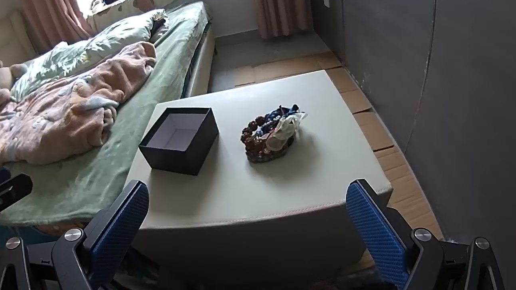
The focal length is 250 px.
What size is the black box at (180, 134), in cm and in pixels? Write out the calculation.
True size ~ 13.3 cm
Edges: (163, 170), (195, 107)
Apparent size = sqrt((195 - 163)**2 + (170 - 107)**2) = 71 px
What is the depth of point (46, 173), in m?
0.478
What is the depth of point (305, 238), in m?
0.352
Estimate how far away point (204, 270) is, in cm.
44.5
